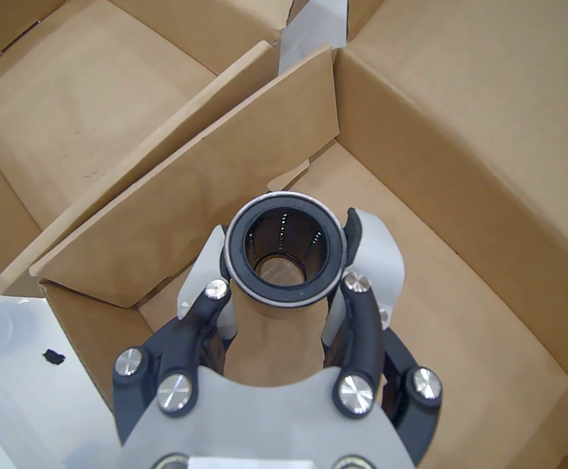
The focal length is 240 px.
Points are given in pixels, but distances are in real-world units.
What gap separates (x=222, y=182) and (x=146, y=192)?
4.3cm

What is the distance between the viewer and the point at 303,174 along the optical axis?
18.2cm

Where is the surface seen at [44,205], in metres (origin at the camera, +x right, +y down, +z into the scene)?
(-0.199, -0.024, 0.184)

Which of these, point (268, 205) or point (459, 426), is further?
point (459, 426)

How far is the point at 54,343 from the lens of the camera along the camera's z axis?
167mm

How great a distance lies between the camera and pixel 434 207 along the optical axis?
0.15 m

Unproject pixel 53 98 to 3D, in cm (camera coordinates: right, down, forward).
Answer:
(-22.1, -13.0, 20.5)

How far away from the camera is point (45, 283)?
11.6 centimetres

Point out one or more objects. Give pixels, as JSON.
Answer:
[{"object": "dark cylindrical linear bearing", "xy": [284, 254]}]

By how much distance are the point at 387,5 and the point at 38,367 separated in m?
0.33

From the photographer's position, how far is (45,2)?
0.22 m

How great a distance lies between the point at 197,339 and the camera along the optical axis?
73 millimetres

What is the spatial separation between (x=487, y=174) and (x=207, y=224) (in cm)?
15.7

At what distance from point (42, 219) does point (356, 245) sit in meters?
0.24

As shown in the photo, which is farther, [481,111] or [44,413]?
[44,413]

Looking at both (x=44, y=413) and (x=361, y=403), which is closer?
(x=361, y=403)

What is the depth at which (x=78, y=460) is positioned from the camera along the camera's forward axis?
0.497 feet

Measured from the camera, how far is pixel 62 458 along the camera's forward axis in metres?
0.15
